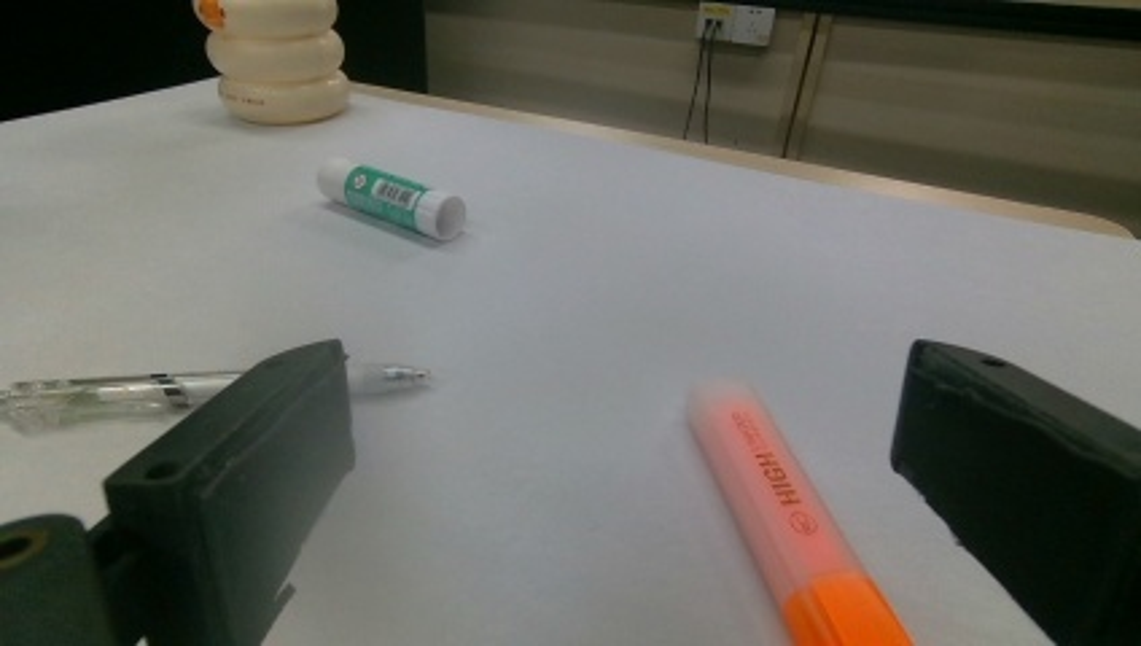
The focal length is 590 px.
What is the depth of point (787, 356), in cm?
24.1
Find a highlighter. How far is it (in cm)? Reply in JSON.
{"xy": [838, 612], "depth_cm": 13.6}
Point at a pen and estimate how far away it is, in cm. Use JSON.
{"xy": [44, 405], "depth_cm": 19.6}
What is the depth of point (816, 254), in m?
0.32
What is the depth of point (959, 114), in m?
1.30
